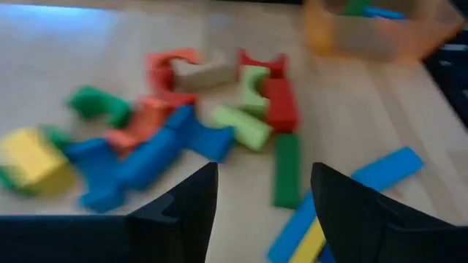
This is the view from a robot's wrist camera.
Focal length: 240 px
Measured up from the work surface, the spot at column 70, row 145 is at 24 millimetres.
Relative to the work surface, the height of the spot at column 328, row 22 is 53 millimetres.
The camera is 221 millimetres above the work surface.
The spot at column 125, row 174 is 28 millimetres above the work surface.
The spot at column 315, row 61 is 0 millimetres above the work surface.
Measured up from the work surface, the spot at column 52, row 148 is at 29 millimetres.
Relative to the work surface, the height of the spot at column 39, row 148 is 30 millimetres.
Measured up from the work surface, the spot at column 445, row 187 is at 0 millimetres.
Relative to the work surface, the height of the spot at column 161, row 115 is 22 millimetres.
